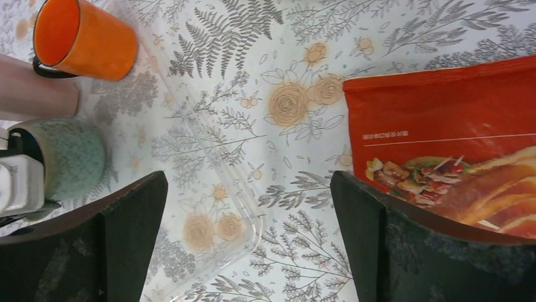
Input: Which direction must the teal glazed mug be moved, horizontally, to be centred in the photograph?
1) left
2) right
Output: 2) right
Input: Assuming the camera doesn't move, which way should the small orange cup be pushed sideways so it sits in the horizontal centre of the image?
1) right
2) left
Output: 1) right
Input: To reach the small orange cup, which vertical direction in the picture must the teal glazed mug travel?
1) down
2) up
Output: 2) up
